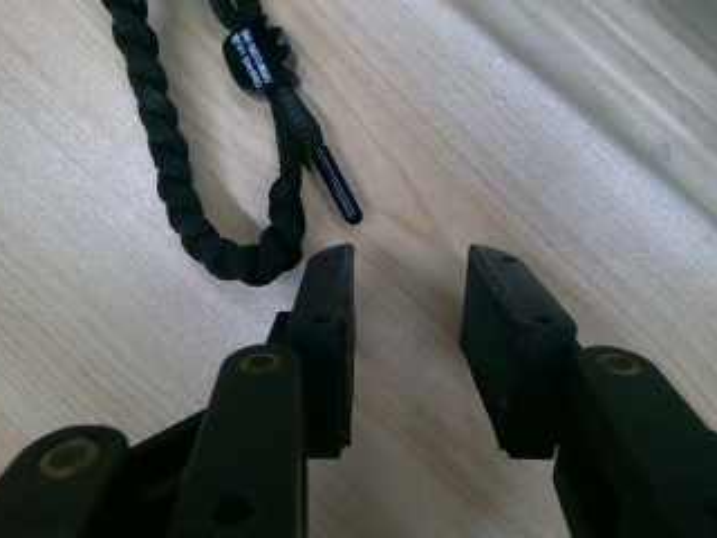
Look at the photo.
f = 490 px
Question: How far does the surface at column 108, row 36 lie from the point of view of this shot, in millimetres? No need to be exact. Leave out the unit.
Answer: 112

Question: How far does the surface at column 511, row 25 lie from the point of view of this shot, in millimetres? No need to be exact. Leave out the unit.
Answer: 106

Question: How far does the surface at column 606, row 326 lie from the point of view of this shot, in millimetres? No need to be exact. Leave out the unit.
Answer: 111

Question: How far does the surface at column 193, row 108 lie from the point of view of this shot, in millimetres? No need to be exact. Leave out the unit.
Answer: 112

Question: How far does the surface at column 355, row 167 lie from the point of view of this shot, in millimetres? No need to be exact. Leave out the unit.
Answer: 111

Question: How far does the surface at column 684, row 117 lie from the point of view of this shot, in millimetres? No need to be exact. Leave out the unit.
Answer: 105

